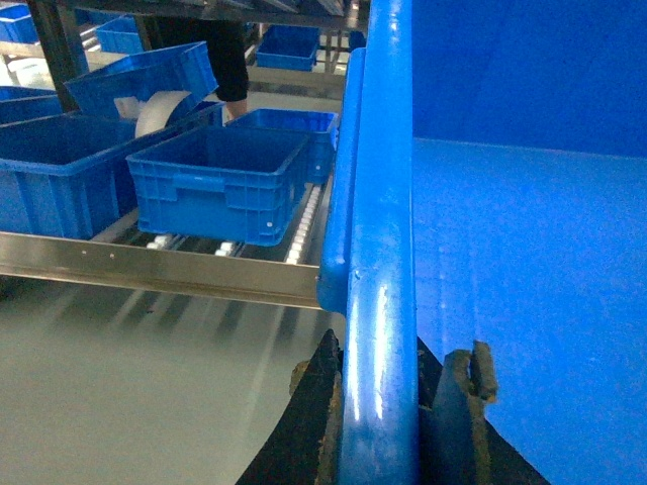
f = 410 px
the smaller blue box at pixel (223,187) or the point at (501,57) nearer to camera point at (501,57)
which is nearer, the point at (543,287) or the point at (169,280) point at (543,287)
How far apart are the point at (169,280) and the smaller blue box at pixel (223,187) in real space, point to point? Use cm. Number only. 20.7
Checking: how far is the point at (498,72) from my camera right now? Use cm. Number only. 26.7
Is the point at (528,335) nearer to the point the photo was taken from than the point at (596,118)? yes
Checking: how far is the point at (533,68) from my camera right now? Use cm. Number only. 26.3
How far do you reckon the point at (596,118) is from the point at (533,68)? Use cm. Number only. 6.8
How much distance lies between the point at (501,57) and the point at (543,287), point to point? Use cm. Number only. 14.8
